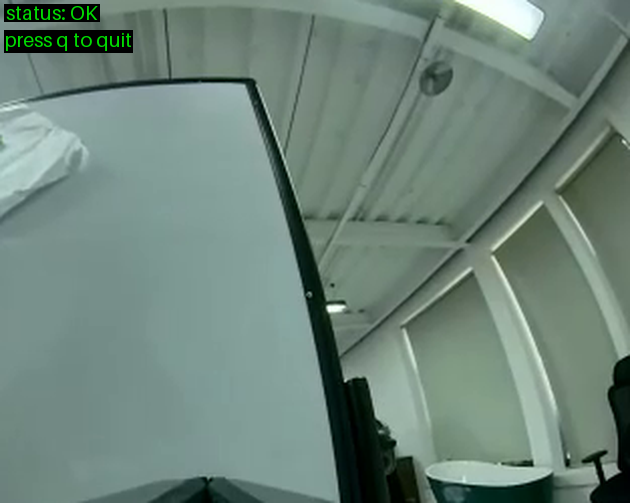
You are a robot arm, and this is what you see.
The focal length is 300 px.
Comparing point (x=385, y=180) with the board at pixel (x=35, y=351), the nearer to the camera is the board at pixel (x=35, y=351).
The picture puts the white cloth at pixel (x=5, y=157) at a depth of 0.29 m.
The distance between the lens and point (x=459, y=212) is 3.08 m.
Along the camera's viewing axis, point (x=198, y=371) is 0.22 m out.
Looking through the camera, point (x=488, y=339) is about 2.98 m away.
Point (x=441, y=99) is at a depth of 2.01 m.
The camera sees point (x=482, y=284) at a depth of 3.03 m.
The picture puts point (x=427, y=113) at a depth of 2.08 m.
